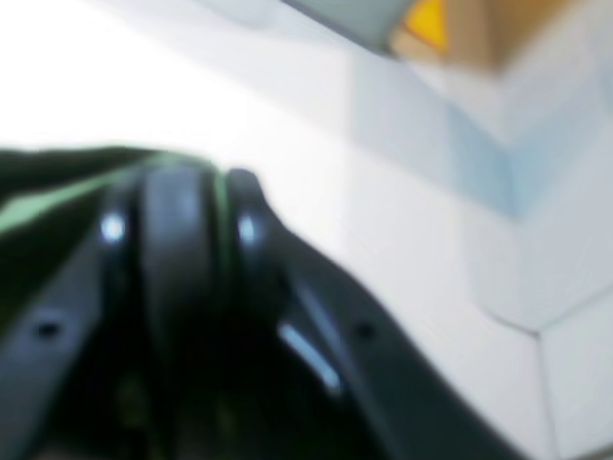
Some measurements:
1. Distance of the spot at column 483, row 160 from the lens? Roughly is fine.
Close to 0.62 m.
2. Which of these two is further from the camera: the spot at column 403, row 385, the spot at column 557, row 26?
The spot at column 557, row 26 lies farther out.
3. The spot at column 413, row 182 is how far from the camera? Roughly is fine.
The camera is 0.56 m from the spot at column 413, row 182.
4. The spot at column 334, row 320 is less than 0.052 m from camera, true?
nope
